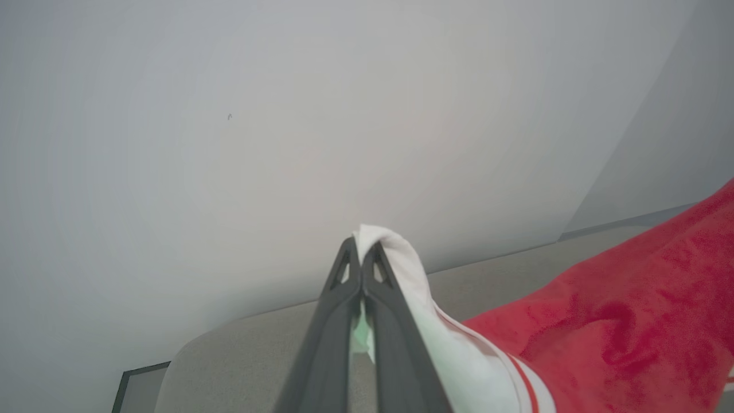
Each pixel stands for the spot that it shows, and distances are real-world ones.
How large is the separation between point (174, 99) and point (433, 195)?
436 mm

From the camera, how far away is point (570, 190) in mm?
639

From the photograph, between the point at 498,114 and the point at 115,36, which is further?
the point at 498,114

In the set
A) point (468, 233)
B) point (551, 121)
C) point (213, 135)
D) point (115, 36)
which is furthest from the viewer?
point (468, 233)

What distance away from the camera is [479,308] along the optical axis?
0.495 m

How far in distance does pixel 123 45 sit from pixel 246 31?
13.0 cm

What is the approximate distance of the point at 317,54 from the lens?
33.5 centimetres

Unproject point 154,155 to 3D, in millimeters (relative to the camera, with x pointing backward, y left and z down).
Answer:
(-371, 284, -59)

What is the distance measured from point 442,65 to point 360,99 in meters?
0.120

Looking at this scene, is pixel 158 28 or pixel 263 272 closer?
pixel 158 28

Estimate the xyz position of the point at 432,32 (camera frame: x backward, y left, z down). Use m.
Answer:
(-0.348, -0.083, -0.208)

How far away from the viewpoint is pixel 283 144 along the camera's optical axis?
0.403 m

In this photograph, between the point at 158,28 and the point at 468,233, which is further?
the point at 468,233

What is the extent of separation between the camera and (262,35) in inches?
12.20

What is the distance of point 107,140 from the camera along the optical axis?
345 millimetres

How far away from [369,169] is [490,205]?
0.305m

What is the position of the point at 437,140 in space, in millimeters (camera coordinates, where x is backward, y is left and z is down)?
(-460, -118, -96)

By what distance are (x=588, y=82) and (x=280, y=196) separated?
545 mm

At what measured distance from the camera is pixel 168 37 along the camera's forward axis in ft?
0.953

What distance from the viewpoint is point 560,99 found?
0.463 metres

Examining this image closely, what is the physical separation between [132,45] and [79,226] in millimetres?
296

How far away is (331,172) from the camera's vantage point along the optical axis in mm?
454

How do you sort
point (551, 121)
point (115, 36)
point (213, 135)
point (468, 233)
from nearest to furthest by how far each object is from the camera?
1. point (115, 36)
2. point (213, 135)
3. point (551, 121)
4. point (468, 233)
